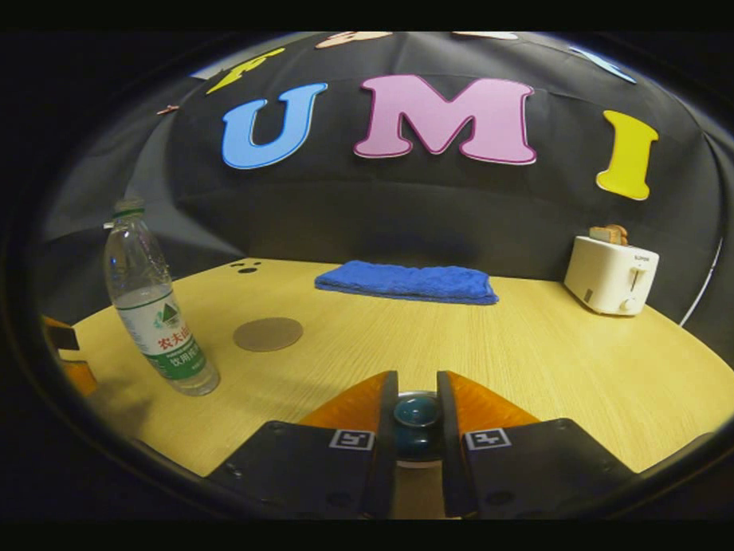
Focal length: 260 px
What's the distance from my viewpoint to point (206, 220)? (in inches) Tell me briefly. About 30.2 inches.
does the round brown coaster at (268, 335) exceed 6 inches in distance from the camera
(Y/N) Y
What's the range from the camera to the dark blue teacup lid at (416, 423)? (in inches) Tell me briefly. Roughly 3.6 inches from the viewpoint.
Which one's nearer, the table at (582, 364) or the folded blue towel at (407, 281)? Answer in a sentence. It looks like the table is nearer.
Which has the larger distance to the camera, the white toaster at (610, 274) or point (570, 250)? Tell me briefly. Point (570, 250), by depth.
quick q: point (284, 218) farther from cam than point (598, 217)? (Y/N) Y
